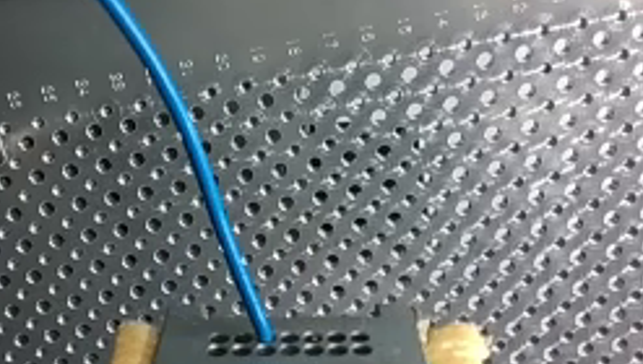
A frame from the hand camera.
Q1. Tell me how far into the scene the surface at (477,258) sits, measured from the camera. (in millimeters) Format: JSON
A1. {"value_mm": 460}

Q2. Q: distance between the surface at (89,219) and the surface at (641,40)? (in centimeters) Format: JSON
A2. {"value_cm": 32.0}

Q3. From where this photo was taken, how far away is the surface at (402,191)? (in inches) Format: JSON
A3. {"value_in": 17.7}

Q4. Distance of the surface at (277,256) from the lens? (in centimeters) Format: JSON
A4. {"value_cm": 46.3}

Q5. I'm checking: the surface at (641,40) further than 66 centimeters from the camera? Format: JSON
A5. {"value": false}

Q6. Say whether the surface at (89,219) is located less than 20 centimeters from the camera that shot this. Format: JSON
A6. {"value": false}

